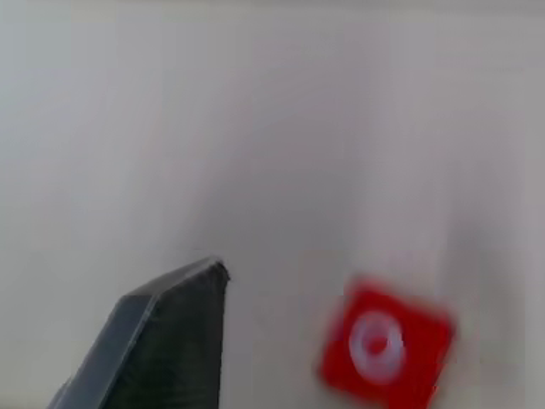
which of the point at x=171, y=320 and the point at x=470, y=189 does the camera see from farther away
point at x=470, y=189
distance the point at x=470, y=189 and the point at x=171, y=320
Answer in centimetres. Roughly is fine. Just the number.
11
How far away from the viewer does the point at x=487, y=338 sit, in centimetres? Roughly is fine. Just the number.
13
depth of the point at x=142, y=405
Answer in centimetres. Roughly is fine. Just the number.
7
